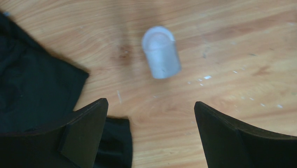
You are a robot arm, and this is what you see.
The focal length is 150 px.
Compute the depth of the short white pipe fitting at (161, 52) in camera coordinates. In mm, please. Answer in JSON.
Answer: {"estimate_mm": 148}
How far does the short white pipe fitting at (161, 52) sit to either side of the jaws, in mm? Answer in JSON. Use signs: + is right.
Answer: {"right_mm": 9}
